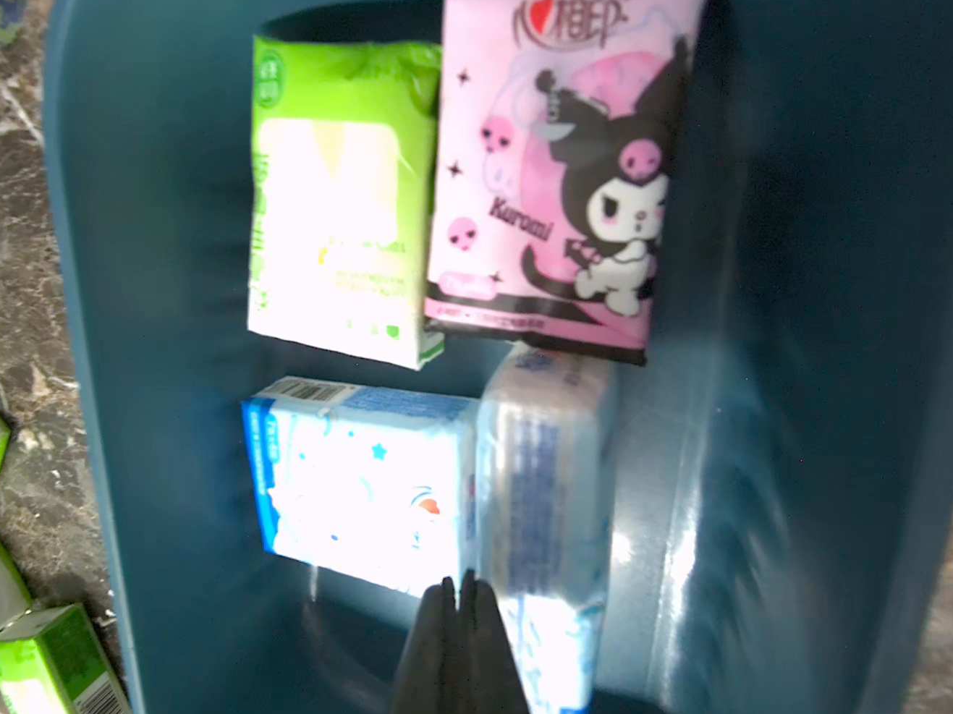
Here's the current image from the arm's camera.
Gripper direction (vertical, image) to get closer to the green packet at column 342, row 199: up.
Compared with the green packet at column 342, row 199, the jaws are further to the right in the image.
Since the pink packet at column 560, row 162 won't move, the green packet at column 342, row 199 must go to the right in the image to meet it.
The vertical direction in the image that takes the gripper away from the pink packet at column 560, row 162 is down.
